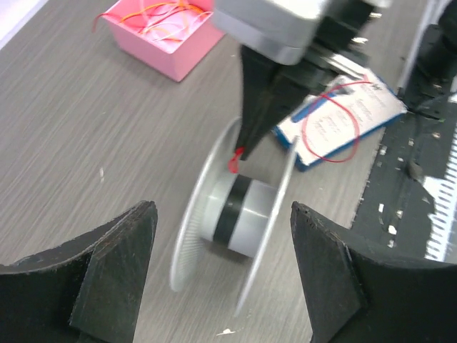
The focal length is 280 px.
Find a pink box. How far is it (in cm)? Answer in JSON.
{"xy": [173, 57], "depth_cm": 43.3}
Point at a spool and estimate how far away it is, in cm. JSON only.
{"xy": [232, 210], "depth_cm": 27.4}
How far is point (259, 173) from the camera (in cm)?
43.3
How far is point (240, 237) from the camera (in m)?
0.28
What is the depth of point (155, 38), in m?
0.52
